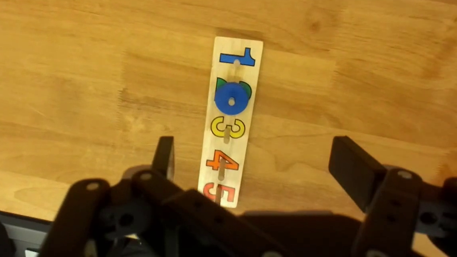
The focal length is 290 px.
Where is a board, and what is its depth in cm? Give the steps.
Position in the image: (232, 177)
Opposite edges: (205, 118), (250, 125)
Size in the image = √((250 - 205)² + (125 - 118)²) = 46 px
True size ≈ 5.5 cm
Distance from the camera = focal length × true size / size in the image = 290 × 5.5 / 46 = 34.7 cm
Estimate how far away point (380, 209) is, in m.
0.088
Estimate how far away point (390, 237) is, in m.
0.075
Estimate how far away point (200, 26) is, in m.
0.327
